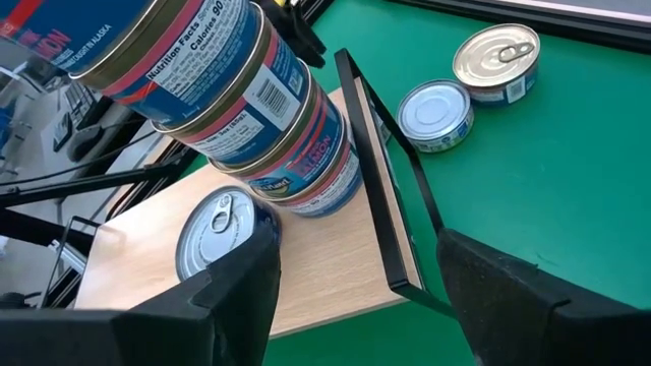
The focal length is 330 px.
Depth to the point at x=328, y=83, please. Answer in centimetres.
56.1 cm.
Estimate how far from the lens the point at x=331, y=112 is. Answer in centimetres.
20.5 cm.
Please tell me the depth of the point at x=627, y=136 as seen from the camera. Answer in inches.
11.8 in.
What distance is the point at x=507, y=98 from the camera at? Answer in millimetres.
361 mm.
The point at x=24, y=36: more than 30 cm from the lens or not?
No.
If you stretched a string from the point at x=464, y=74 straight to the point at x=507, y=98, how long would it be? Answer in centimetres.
5.3 cm.
